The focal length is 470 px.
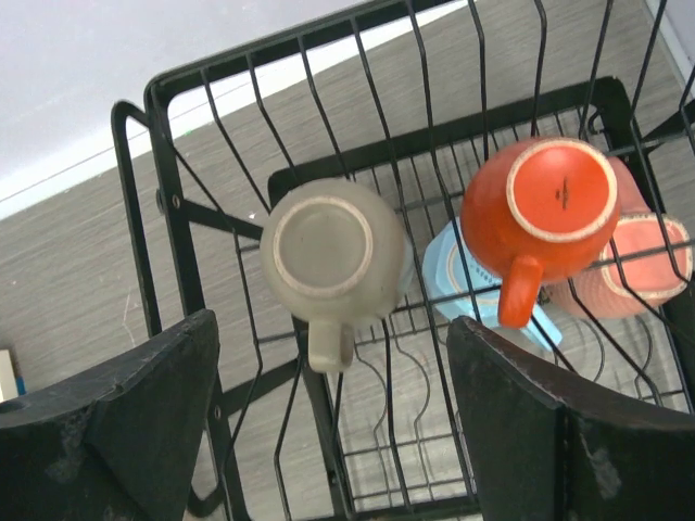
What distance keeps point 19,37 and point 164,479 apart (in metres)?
0.369

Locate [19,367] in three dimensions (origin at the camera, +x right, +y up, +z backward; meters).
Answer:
(-0.354, -0.115, -0.494)

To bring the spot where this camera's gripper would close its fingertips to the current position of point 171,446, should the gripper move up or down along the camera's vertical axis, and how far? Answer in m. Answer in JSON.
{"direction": "down", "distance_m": 0.023}

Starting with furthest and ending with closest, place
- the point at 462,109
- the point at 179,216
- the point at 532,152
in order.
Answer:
the point at 462,109
the point at 179,216
the point at 532,152

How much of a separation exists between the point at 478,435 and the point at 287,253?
10.2cm

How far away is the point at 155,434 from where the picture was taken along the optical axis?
0.317 ft

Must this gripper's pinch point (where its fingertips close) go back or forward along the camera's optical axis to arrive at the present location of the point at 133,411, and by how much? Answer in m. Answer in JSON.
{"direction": "back", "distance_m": 0.063}

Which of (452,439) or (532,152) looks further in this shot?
(452,439)

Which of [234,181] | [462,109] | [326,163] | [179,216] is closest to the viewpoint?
[179,216]

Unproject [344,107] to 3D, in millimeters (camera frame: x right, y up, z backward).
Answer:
(-3, 146, -450)

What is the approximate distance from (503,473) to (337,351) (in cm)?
9.9

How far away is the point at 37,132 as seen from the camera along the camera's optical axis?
439mm

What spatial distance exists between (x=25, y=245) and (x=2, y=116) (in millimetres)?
158

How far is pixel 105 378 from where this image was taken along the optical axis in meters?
0.088

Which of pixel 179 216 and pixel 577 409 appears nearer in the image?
pixel 577 409

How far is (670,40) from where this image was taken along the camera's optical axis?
0.404 metres

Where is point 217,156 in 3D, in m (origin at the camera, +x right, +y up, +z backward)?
(-0.130, 0.104, -0.471)

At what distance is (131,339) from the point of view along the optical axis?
473 millimetres

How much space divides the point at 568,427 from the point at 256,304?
400 mm

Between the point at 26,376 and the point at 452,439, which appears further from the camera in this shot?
the point at 26,376

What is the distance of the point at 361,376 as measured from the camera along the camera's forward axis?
42.0 centimetres

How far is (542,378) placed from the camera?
9.0 centimetres

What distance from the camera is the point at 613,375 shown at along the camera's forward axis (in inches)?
14.56

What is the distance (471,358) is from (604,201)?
90 mm

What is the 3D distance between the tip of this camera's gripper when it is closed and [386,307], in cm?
5.4

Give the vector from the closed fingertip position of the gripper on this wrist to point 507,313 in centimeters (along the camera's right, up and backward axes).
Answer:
(7.2, -0.2, -4.9)

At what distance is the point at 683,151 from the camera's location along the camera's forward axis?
39.9 centimetres
